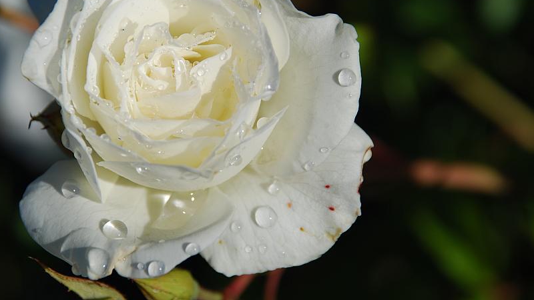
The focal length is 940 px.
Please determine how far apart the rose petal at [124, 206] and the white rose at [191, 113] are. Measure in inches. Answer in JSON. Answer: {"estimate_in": 0.8}
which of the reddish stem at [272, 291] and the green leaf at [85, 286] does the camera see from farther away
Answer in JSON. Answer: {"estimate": "reddish stem"}
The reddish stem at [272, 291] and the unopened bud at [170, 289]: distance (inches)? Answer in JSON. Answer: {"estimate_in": 1.4}
